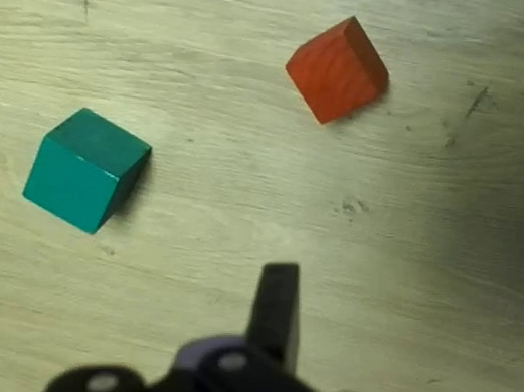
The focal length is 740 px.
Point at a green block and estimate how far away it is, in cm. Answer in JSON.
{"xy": [84, 174], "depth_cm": 44.4}
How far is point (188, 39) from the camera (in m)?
0.441
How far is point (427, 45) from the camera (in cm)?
41.8
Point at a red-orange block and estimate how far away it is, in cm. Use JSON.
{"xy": [339, 72], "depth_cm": 39.6}
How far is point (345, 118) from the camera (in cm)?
44.8
